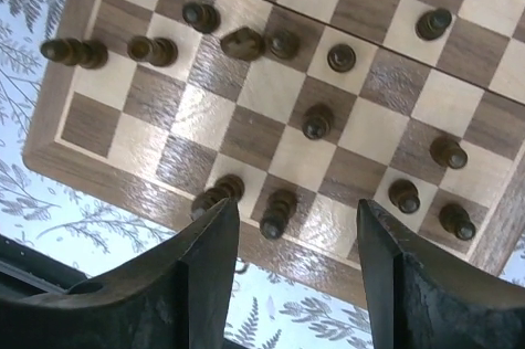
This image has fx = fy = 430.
To extend this photo's scene beyond the gripper, continuing away from the dark brown pawn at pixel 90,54, should I add canvas on the left or right edge?
[A] left
[B] right
[B]
If you had to point to where the board at pixel 142,135 is, would you point left or right of centre?
[A] left
[B] right
[A]
